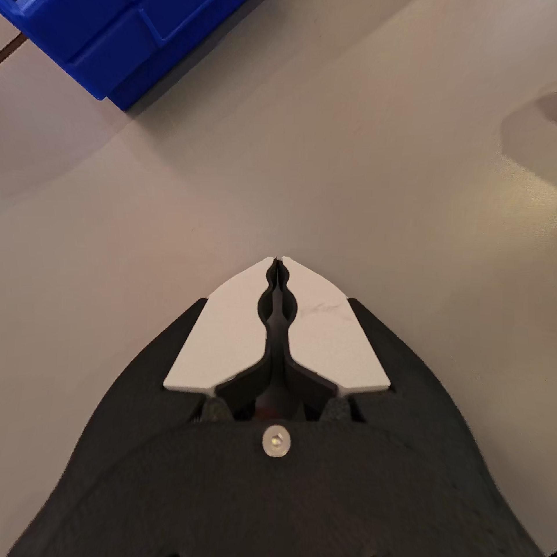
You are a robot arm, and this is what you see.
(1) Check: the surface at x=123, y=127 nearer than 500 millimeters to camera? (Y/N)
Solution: Y
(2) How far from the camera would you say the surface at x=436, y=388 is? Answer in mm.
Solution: Its depth is about 63 millimeters.
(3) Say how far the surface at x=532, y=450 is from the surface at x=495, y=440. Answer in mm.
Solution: It's about 15 millimeters.
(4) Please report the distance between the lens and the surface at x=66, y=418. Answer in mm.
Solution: Its depth is about 158 millimeters.
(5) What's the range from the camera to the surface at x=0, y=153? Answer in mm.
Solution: Maybe 233 millimeters.
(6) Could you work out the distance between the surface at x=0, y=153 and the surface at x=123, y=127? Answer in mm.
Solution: That's roughly 144 millimeters.
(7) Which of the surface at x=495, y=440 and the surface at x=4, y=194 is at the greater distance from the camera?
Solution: The surface at x=4, y=194 is the more distant one.
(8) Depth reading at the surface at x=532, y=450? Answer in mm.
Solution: I'd say 107 millimeters.
